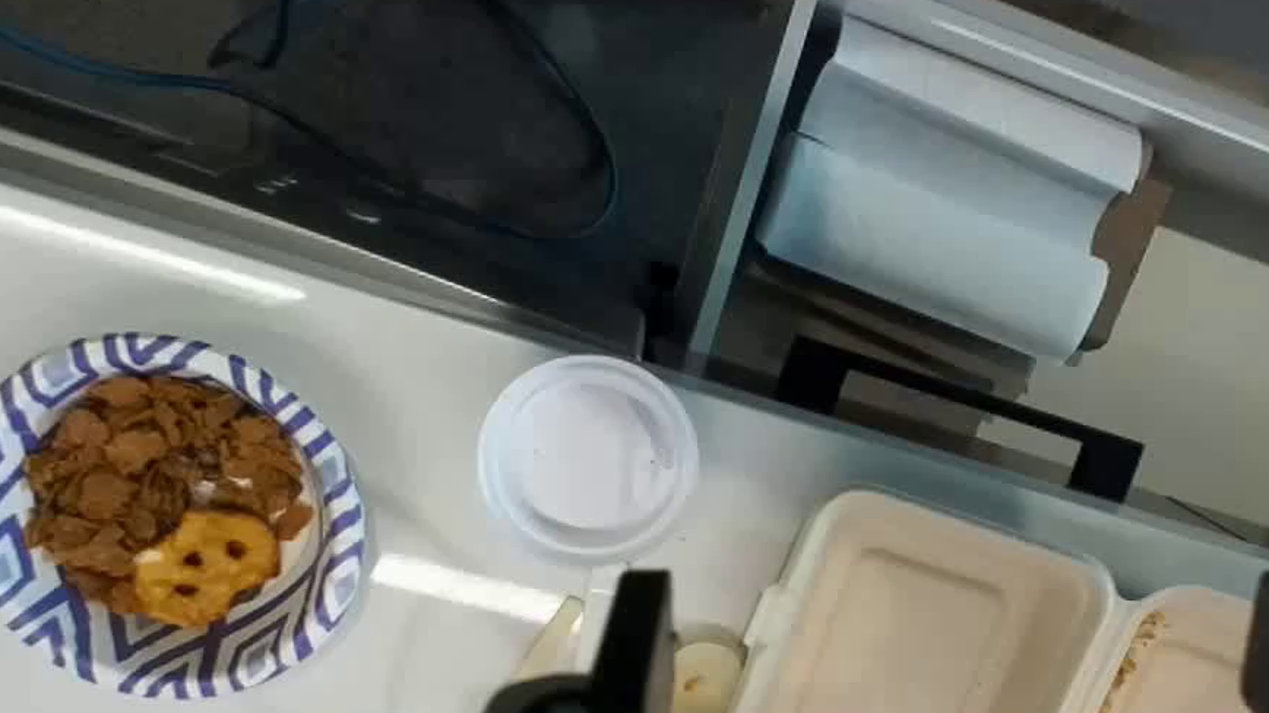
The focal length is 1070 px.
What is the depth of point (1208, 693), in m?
0.530
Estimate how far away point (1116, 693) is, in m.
0.521
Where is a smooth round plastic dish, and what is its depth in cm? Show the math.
Position in the image: (592, 456)
Opposite edges: (477, 460), (699, 460)
Span in the image = 699 - 477 = 222 px
Physical span: about 9.4 cm
Depth = focal length * physical span / span in the image = 1070 * 9.4 / 222 = 45.3 cm
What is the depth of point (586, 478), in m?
0.472
